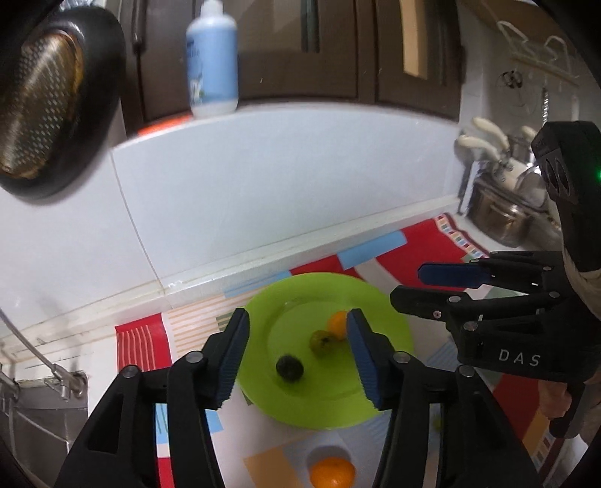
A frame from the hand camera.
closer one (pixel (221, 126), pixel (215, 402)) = pixel (215, 402)
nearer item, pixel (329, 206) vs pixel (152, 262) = pixel (152, 262)
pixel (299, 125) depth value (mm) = 250
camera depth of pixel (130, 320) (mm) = 265
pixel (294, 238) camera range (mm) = 349
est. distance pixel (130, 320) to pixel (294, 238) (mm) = 284
